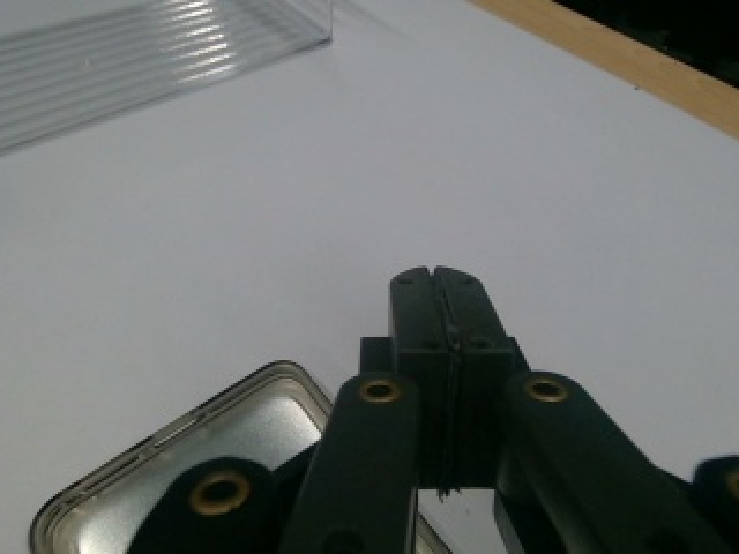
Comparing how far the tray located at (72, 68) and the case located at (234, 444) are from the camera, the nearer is the case.
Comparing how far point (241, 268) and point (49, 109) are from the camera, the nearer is point (241, 268).
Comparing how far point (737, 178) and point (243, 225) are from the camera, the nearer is point (243, 225).
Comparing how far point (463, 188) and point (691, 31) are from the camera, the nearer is point (463, 188).
